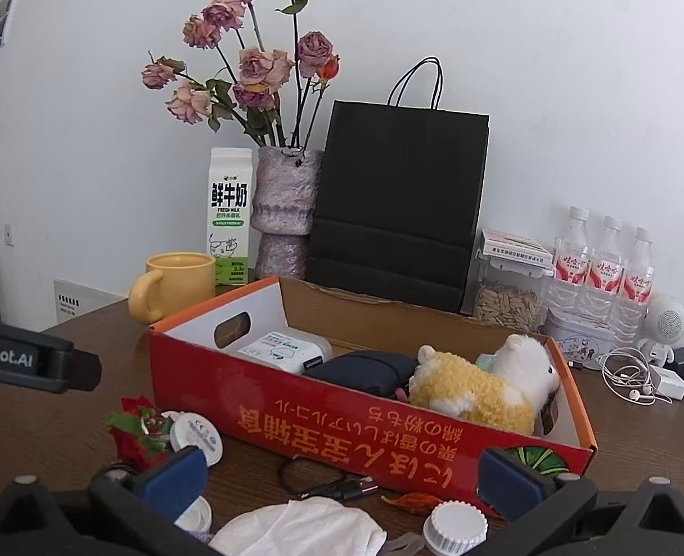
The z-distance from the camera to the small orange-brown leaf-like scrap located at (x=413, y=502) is 23.6 centimeters.
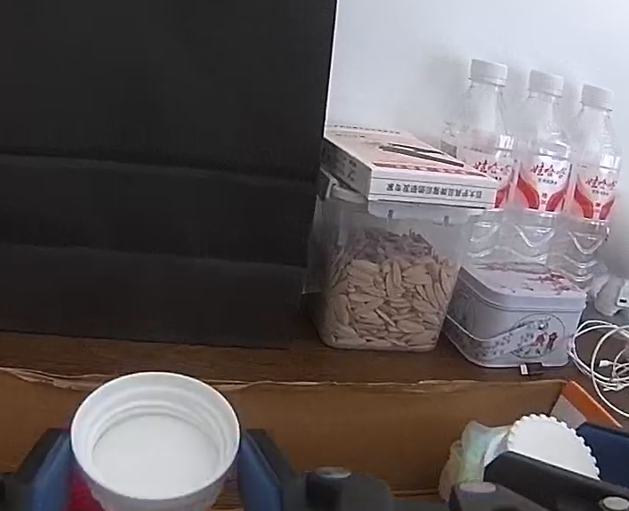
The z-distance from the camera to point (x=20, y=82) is 39.7 centimeters.
